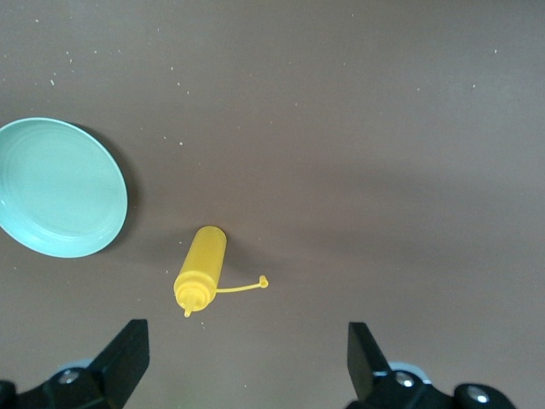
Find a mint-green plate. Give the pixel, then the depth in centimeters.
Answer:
[56,187], 48.3 centimeters

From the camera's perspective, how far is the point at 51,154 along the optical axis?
46.5cm

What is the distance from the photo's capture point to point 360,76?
1.434 feet

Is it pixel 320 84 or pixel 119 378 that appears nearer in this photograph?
pixel 119 378

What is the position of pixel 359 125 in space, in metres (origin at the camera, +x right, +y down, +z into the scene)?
(0.118, -0.107, 0.457)

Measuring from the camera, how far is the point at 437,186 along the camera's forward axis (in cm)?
48.4

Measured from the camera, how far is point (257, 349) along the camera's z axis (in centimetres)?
57.9

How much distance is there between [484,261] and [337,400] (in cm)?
35.6

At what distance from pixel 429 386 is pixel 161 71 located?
44.6 cm

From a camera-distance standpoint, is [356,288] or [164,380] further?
[164,380]

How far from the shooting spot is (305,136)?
1.516 feet

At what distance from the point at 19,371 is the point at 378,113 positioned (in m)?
0.733

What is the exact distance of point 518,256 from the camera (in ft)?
1.708

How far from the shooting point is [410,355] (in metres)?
0.582

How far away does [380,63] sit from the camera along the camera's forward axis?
1.418ft

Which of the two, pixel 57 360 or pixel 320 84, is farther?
pixel 57 360

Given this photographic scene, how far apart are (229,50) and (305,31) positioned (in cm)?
9.7

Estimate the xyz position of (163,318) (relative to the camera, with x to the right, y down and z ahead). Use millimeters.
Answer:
(-179, 189, 560)
